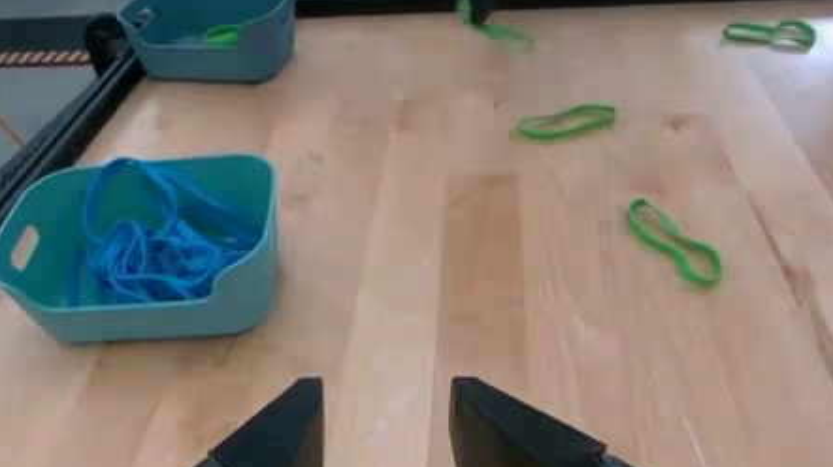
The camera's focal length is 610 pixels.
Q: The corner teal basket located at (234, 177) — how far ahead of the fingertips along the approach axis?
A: 28.0 centimetres
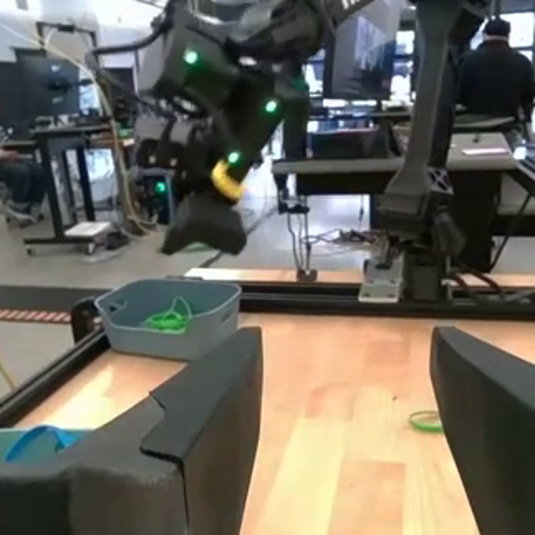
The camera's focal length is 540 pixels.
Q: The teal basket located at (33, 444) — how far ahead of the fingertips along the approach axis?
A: 19.7 centimetres
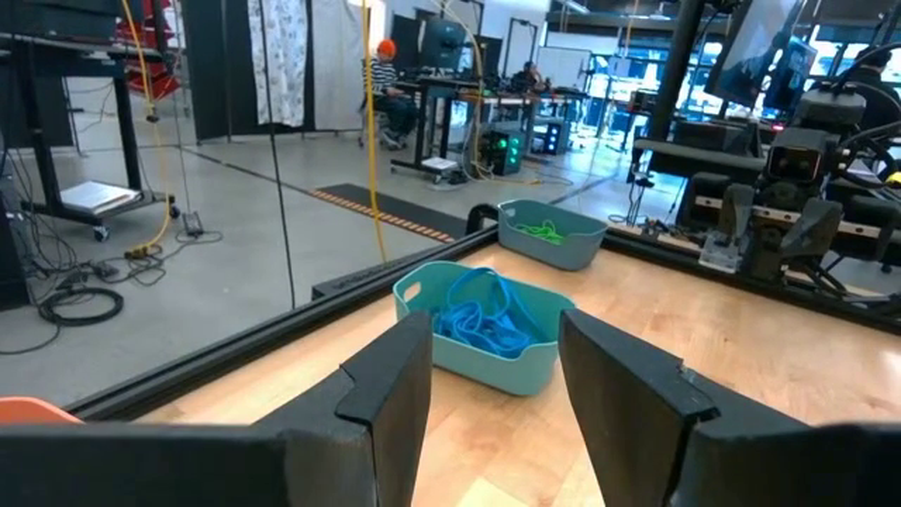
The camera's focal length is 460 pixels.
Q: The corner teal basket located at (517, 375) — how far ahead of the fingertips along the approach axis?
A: 21.3 centimetres
